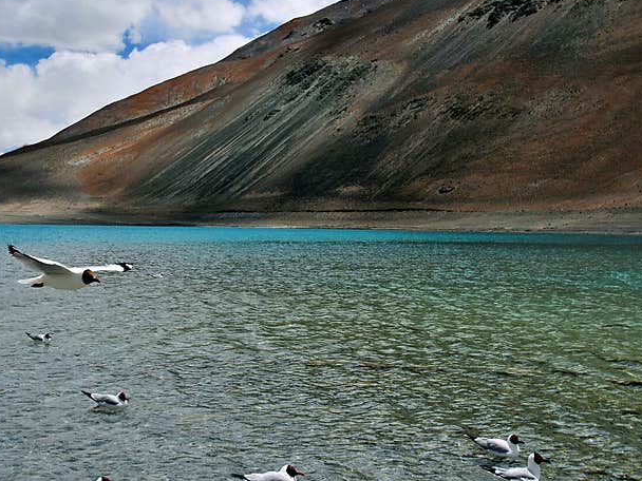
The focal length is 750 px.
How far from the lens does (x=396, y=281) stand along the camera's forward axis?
28640mm

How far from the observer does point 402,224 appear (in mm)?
77349

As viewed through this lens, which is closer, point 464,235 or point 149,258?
point 149,258

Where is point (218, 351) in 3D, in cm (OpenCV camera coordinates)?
(-209, 225, 1507)

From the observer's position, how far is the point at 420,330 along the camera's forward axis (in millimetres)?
17597

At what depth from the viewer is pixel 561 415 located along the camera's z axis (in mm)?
10956

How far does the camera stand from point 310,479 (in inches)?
326

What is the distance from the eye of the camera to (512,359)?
14.6 m

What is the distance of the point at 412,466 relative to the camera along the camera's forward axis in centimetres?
874

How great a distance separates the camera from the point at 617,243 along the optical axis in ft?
164

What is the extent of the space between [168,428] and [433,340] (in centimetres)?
782

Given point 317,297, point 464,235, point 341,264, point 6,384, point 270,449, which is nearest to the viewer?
point 270,449

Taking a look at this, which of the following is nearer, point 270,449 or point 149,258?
point 270,449

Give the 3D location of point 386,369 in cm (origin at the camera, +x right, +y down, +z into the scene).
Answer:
(117, 232, 1360)

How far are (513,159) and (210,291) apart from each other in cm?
5942

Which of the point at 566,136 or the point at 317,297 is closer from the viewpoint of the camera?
the point at 317,297

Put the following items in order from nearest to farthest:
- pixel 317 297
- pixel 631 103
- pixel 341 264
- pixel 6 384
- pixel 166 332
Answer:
pixel 6 384, pixel 166 332, pixel 317 297, pixel 341 264, pixel 631 103

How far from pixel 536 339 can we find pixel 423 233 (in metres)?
53.4

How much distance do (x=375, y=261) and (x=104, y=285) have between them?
15373 mm

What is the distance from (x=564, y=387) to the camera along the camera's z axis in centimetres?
1247

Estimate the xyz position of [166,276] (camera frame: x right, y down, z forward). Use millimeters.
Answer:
(-6385, 1508, 30509)

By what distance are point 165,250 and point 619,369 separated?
38233mm

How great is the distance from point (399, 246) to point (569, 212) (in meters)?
22.1
